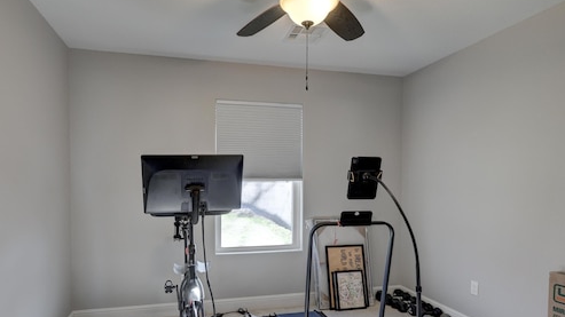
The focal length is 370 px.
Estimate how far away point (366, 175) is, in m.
2.164
